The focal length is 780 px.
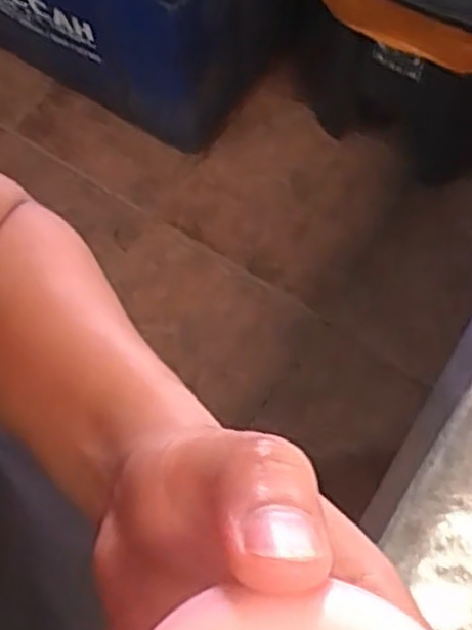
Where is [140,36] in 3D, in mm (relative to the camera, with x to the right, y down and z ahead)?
(-160, -469, 1262)

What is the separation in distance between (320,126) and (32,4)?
61.6cm

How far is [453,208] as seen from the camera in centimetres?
147.0

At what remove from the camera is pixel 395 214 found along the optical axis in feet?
4.972

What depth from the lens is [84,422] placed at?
29.5cm

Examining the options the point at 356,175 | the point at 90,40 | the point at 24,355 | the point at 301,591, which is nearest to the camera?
the point at 301,591

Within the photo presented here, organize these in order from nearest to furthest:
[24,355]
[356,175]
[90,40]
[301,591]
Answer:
[301,591] → [24,355] → [90,40] → [356,175]

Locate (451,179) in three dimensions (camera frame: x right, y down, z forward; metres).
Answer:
(0.410, -0.262, 1.482)

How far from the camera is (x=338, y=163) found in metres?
1.546

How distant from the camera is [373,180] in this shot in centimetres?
153.0

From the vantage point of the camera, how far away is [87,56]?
140.2 centimetres

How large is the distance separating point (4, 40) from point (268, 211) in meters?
0.661

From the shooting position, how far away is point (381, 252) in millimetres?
1518

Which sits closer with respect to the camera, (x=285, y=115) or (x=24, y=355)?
(x=24, y=355)

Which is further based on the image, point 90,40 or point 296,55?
point 296,55

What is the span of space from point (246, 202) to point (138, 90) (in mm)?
292

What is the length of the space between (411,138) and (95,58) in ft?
2.071

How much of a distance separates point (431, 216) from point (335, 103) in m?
0.337

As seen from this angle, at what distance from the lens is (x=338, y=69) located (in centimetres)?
158.7

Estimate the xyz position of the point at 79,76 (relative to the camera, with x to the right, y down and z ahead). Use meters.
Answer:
(-0.308, -0.471, 1.482)

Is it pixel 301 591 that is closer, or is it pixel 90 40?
pixel 301 591

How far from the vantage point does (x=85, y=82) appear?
1501 mm

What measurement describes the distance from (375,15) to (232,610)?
117.9cm
